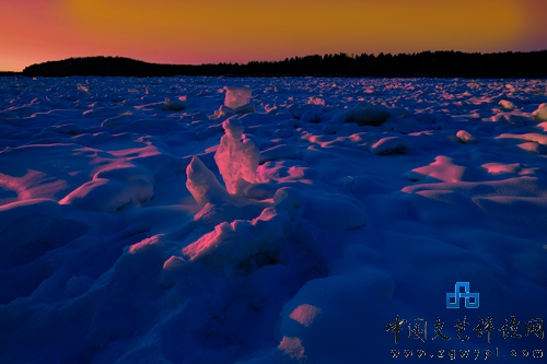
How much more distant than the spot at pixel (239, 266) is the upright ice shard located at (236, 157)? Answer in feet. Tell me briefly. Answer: Looks like 2.3 ft.
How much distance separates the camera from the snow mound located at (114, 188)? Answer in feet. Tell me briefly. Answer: Roughly 9.9 ft from the viewpoint.
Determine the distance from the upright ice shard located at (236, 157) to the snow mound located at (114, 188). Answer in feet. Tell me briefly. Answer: Somewhere around 3.3 ft.
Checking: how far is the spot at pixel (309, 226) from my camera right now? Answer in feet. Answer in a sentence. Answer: It's roughly 8.3 ft from the lens.
